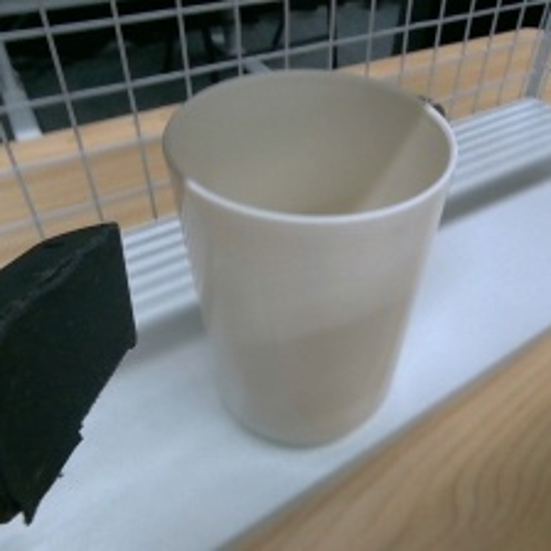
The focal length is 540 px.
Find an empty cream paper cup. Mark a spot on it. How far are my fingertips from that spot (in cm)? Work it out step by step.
Where the fingertips would meet: at (394, 265), depth ≈ 11.2 cm
Empty cream paper cup: at (311, 257), depth ≈ 11.5 cm
Ahead = object depth - fingertip depth = 11.5 - 11.2 = 0.3 cm
Right of the fingertips ≈ -1.8 cm
Down from the fingertips ≈ -0.2 cm
Straight-line distance = √(ahead² + right² + down²) = √(0.3² + (-1.8)² + (-0.2)²) = 1.8 cm
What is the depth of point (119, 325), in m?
0.083
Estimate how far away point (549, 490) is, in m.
0.187
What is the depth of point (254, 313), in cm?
13.1
